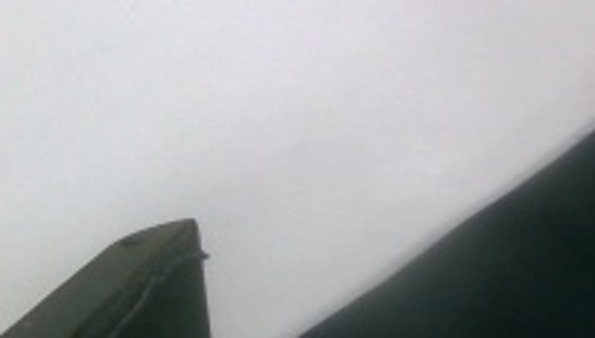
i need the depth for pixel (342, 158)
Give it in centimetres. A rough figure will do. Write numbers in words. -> Twenty-one centimetres
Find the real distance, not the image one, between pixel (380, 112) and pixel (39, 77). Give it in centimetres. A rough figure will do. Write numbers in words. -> Twelve centimetres
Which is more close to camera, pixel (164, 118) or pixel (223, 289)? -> Pixel (223, 289)
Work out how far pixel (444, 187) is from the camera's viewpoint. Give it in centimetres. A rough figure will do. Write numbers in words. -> Twenty centimetres
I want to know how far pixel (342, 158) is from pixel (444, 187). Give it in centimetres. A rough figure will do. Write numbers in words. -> Four centimetres
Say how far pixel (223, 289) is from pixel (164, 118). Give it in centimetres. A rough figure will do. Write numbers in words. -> Eight centimetres
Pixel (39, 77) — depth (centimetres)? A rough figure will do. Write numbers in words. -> Twenty-five centimetres
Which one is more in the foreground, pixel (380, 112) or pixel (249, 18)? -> Pixel (380, 112)
